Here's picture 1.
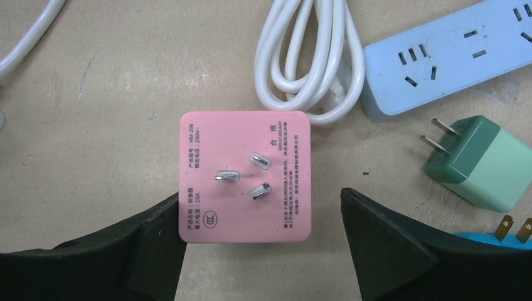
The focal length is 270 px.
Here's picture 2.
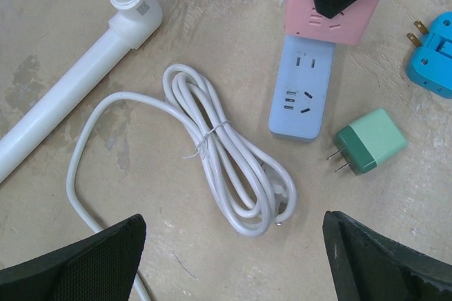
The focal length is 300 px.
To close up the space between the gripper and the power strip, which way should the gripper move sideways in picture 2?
Right.
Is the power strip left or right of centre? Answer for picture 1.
Right.
